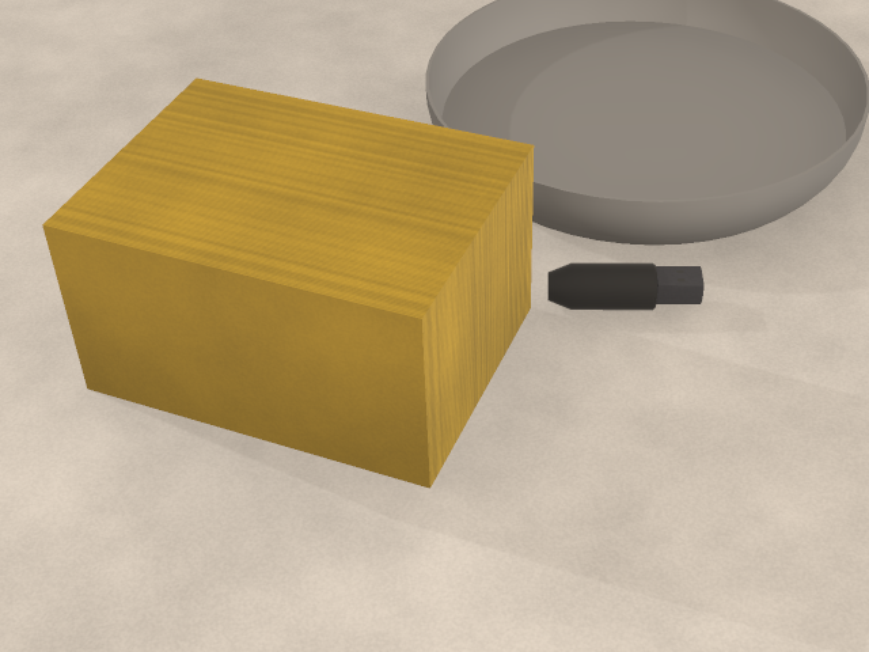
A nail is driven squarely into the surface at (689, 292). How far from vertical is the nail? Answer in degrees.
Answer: Around 89°.
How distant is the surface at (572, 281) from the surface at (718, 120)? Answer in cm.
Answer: Around 9.8 cm.
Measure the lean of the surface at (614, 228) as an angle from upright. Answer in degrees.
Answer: Around 22°.
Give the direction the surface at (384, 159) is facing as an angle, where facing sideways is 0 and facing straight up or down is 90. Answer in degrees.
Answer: Around 90°.
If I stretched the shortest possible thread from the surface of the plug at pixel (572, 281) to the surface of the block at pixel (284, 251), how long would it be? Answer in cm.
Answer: Around 0.4 cm.
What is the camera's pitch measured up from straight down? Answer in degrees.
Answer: Around 49°.
